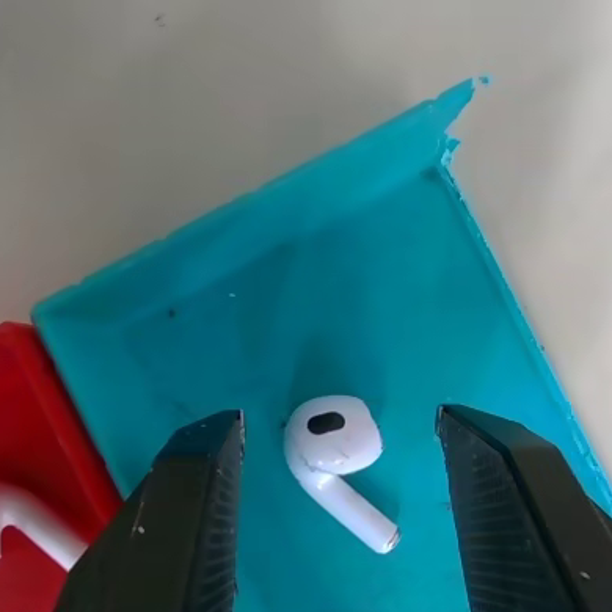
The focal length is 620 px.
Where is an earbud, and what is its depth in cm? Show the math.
Location: (336, 452)
Opposite edges: (324, 396), (348, 529)
Span in pixels = sqrt((348 - 324)^2 + (529 - 396)^2) = 135 px
Real span: about 2.7 cm
Depth = focal length * real span / span in pixels = 620 * 2.7 / 135 = 12.4 cm
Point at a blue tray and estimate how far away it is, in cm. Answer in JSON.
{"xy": [446, 330], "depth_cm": 12.7}
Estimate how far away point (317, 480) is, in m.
0.12
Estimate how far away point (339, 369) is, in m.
0.13
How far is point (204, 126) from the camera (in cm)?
13.3
